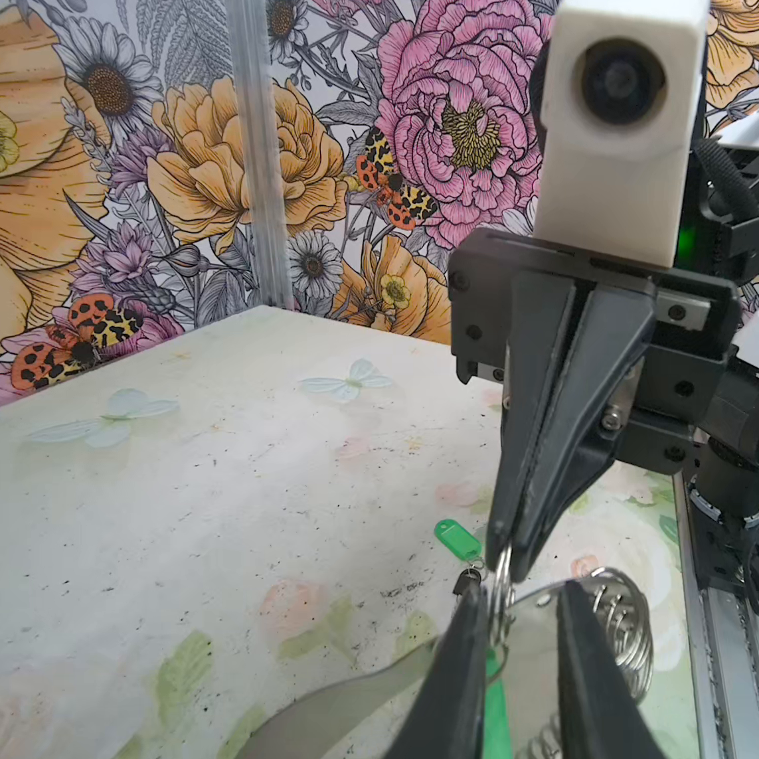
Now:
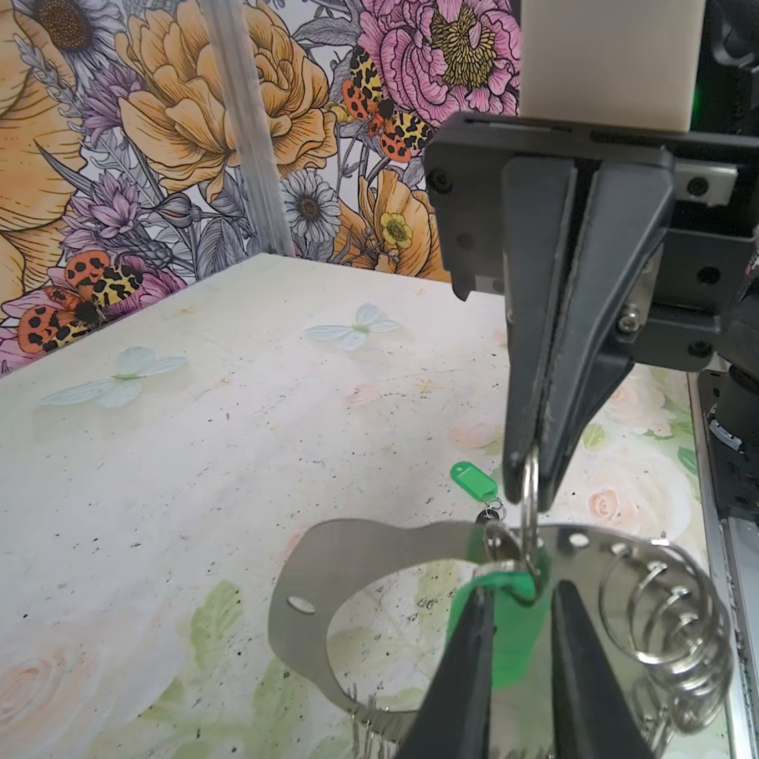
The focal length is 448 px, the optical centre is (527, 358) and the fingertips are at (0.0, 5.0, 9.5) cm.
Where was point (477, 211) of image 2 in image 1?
[488, 310]
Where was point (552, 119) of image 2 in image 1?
[559, 243]
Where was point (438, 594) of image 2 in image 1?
[416, 654]
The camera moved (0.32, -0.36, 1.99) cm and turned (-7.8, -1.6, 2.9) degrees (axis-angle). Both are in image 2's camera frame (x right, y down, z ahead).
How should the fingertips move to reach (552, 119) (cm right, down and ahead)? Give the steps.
Same point in image 1: (559, 243)
Lens distortion: small, but non-square pixels can throw off triangulation
Estimated depth ≈ 13.8 cm
Right of the camera ≈ 0.8 cm
Down from the camera ≈ -6.9 cm
From the fingertips = (right, down, depth) - fingertips = (0.8, -6.9, 13.8) - (0.0, 5.0, 9.5) = (0.8, -11.9, 4.3) cm
Would closing now pinch that exact spot? no
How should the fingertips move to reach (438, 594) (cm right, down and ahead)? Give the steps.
Same point in image 1: (416, 654)
Lens distortion: small, but non-square pixels can throw off triangulation
Estimated depth ≈ 30.4 cm
Right of the camera ≈ -6.0 cm
Down from the camera ≈ 15.1 cm
From the fingertips = (right, down, depth) - fingertips = (-6.0, 15.1, 30.4) - (0.0, 5.0, 9.5) = (-6.0, 10.1, 20.9) cm
Would closing now pinch that exact spot? no
